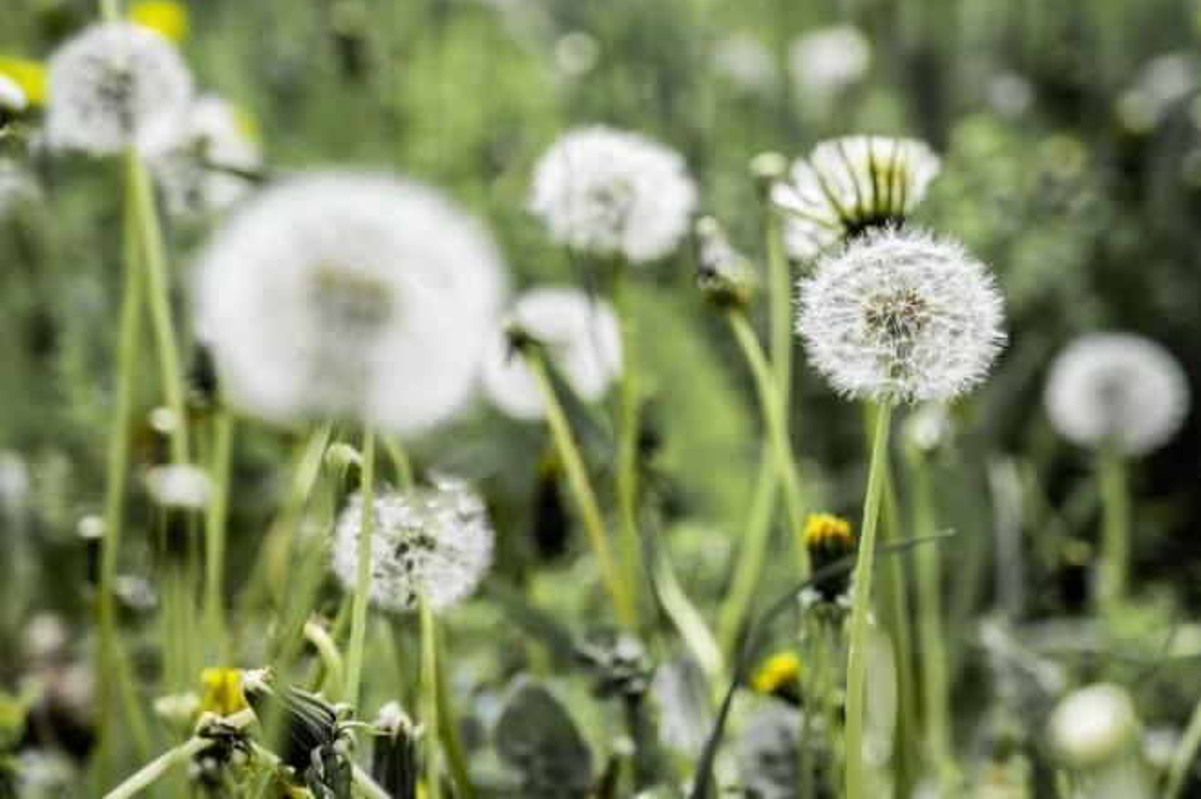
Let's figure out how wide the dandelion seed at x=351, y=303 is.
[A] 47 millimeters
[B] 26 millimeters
[A]
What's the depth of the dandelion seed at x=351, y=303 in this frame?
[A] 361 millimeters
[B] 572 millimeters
[A]
